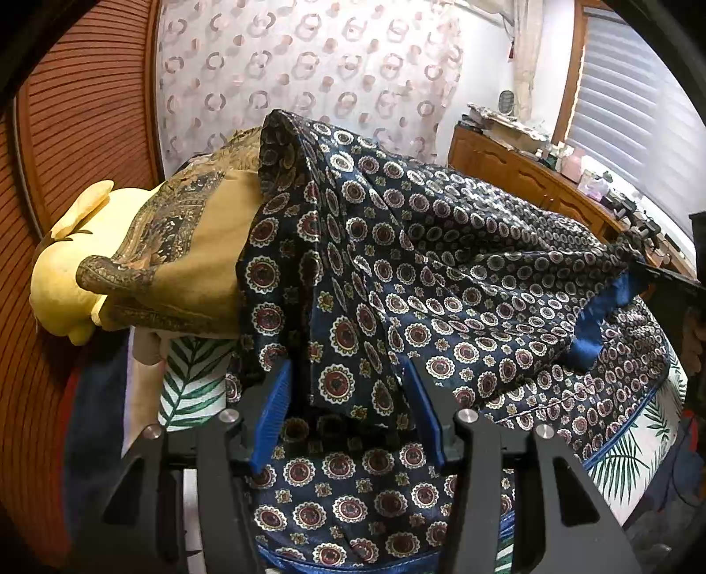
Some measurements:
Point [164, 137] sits 1389 mm from the camera.
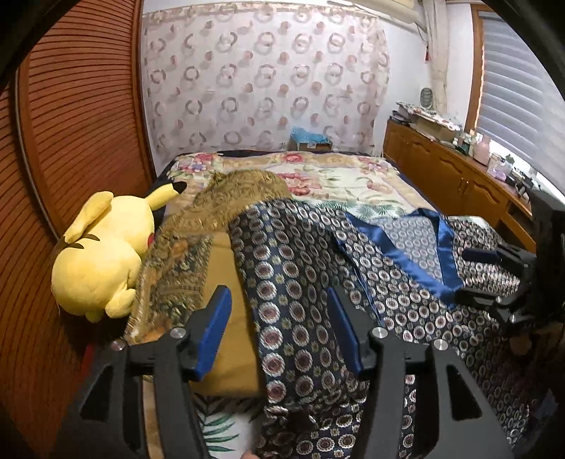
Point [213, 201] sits 283 mm from the camera.
